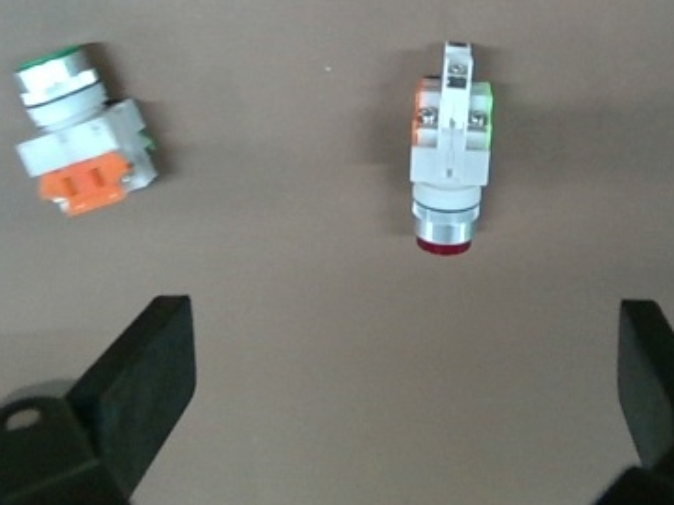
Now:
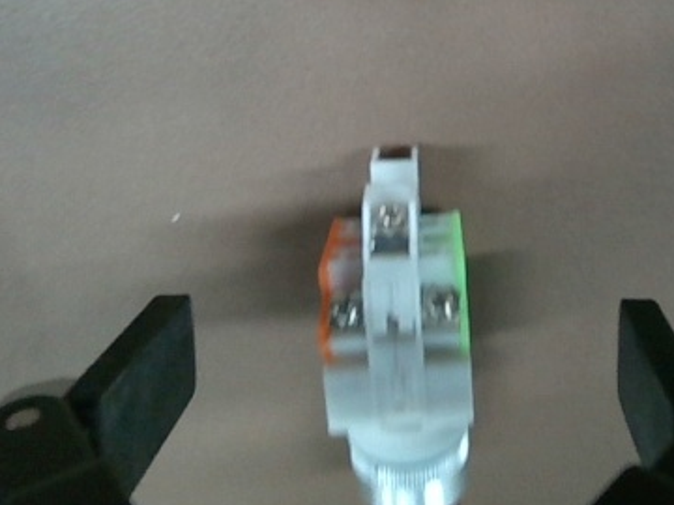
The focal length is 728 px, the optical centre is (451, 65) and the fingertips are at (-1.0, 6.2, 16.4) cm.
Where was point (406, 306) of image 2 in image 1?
[460, 117]
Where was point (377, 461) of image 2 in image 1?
[429, 207]
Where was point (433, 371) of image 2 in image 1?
[470, 153]
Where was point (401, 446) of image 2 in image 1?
[445, 198]
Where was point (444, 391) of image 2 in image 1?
[474, 165]
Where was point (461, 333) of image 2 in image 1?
[487, 135]
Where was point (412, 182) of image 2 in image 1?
[468, 58]
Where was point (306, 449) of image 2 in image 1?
[381, 218]
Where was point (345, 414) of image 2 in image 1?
[420, 172]
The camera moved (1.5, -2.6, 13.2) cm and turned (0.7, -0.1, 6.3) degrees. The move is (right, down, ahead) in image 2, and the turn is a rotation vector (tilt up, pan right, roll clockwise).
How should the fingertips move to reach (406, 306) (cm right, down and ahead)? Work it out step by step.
Match in image 1: (460, 117)
Lens distortion: small
With the camera's turn undone = (460, 117) rotated by (-0.7, 0.1, -6.3) degrees = (467, 125)
Parallax in y = 125 - 306 = -181 px
Pixels from centre = 125 - 65 = 60 px
Depth = (focal length * move down - pixels from centre * move ahead) / parallax = (728 * (-2.6) - 60 * 13.2) / (-181) = (-1892.8 - 792) / (-181) = -2684.8 / (-181) = 14.8 cm
Right of the camera = (x - centre x) * depth / focal length = (406 - 451) * 14.8 / 728 = -0.9 cm
Down from the camera = (y - centre y) * depth / focal length = (306 - 65) * 14.8 / 728 = 4.9 cm
From the fingertips = (right, down, depth) - fingertips = (-0.9, 4.9, 14.8) - (-1.0, 6.2, 16.4) = (0.1, -1.3, -1.6) cm
Between the fingers? maybe
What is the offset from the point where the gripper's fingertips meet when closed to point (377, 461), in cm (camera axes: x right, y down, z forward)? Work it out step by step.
Match in image 1: (429, 207)
Lens distortion: small
With the camera's turn undone = (429, 207) rotated by (-0.7, 0.1, -6.3) degrees = (446, 218)
Parallax in y = 218 - 461 = -243 px
Pixels from centre = 218 - 65 = 153 px
Depth = (focal length * move down - pixels from centre * move ahead) / parallax = (728 * (-2.6) - 153 * 13.2) / (-243) = (-1892.8 - 2019.6) / (-243) = -3912.4 / (-243) = 16.1 cm
Right of the camera = (x - centre x) * depth / focal length = (377 - 451) * 16.1 / 728 = -1.6 cm
Down from the camera = (y - centre y) * depth / focal length = (461 - 65) * 16.1 / 728 = 8.8 cm
From the fingertips = (right, down, depth) - fingertips = (-1.6, 8.8, 16.1) - (-1.0, 6.2, 16.4) = (-0.6, 2.6, -0.3) cm
Between the fingers? no
